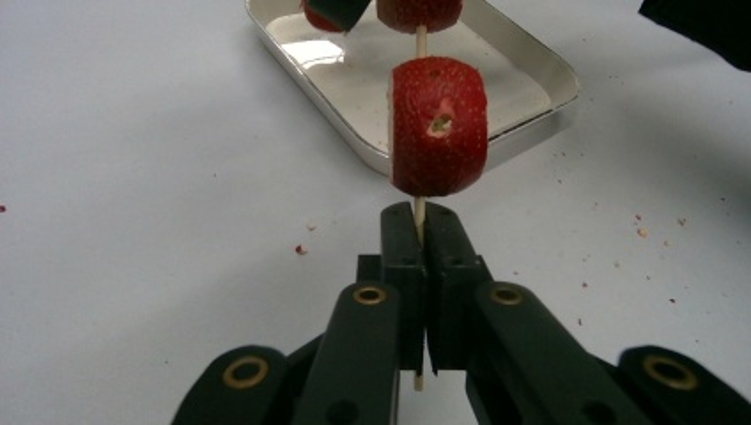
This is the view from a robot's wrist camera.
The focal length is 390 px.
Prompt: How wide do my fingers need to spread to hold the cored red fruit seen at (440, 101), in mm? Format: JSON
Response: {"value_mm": 19}

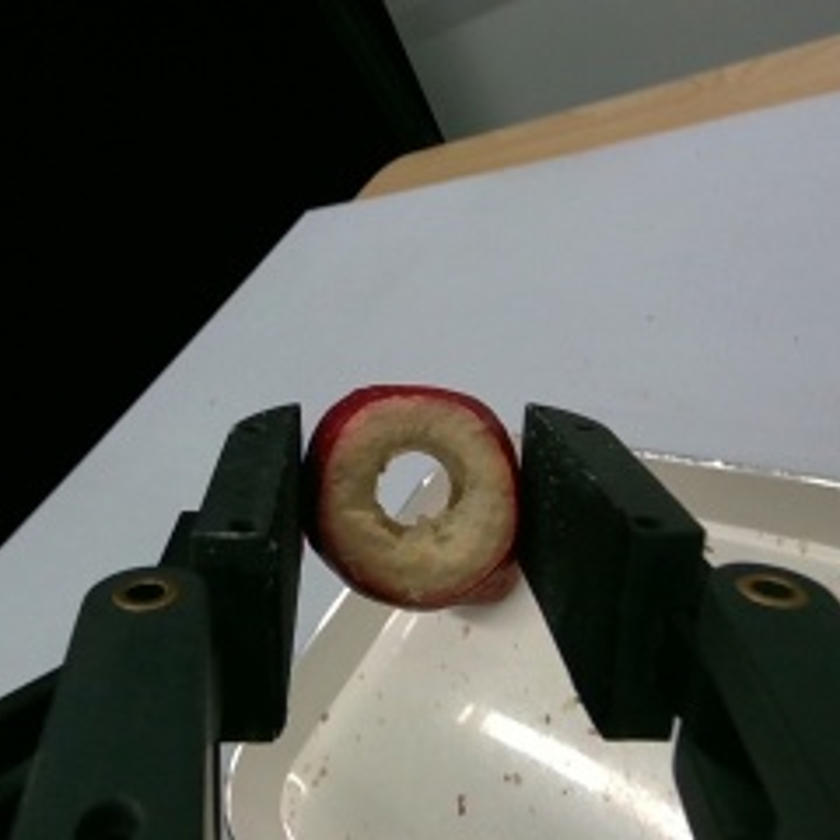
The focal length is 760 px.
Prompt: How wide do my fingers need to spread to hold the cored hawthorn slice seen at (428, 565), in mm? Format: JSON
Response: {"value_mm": 22}

